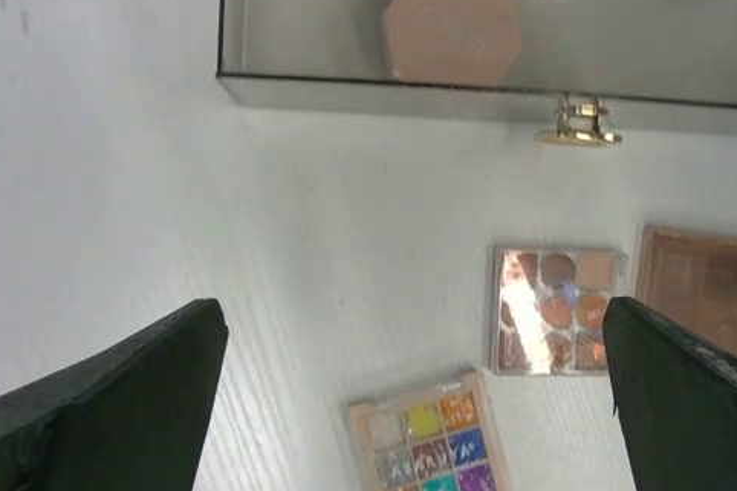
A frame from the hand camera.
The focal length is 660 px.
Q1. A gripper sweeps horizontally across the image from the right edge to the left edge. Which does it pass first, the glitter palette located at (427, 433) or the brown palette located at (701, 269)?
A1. the brown palette

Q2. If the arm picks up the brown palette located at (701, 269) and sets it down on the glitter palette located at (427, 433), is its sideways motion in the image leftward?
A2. yes

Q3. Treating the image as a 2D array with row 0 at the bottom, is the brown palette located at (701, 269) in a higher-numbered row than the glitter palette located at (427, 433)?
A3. yes

